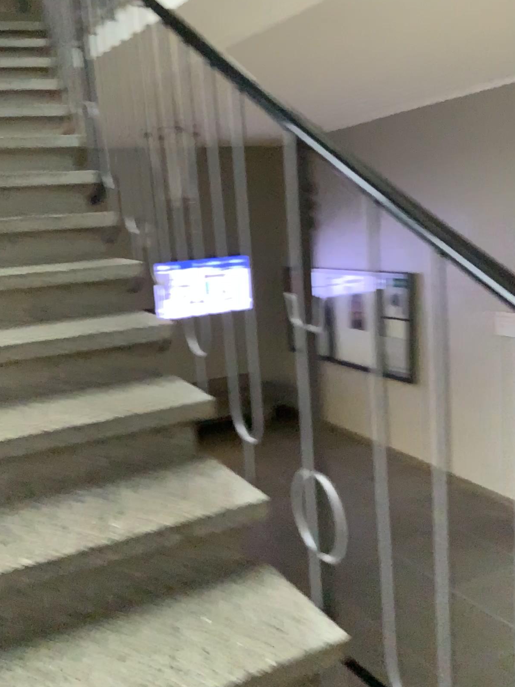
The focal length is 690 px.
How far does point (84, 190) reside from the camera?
2.63 m

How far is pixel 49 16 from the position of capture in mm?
2871

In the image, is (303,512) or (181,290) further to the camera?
(181,290)

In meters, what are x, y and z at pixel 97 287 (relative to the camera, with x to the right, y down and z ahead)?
(-0.51, -0.18, 2.19)

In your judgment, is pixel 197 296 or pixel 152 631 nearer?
pixel 152 631

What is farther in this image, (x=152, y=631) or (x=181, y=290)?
(x=181, y=290)

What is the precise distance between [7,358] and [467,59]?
137 inches

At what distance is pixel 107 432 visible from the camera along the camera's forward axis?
1642 millimetres

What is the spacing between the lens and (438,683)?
44.9 inches

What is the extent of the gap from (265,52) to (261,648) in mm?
3211

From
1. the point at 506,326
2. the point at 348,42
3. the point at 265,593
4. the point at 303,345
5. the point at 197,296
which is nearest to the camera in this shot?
the point at 506,326

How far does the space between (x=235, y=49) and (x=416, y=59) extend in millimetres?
1120

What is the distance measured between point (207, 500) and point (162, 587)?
20 cm

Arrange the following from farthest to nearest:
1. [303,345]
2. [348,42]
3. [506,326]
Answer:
[348,42] > [303,345] > [506,326]

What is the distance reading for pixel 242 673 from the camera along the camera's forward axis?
3.87 ft

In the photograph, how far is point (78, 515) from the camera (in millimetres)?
1441

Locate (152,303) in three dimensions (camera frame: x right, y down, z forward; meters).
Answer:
(-0.29, -0.11, 1.89)

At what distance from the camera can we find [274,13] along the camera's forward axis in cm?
307

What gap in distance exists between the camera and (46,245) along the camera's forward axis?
237cm

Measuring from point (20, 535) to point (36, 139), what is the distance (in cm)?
200

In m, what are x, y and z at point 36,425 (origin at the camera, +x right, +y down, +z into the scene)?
(-0.51, 0.19, 1.58)

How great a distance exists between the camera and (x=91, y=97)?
2.75 meters

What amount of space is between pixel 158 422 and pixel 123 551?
14.9 inches
